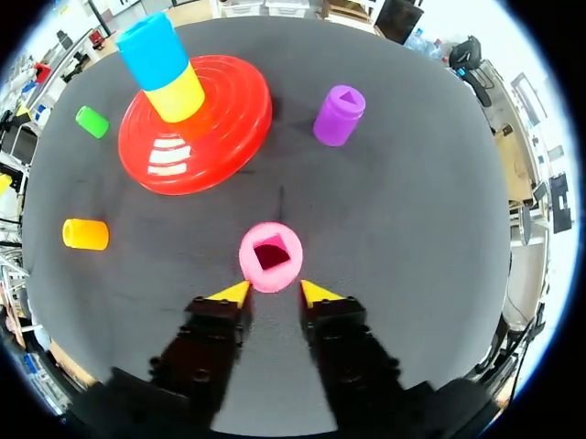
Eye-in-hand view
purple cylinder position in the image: (339, 114)
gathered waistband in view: NO
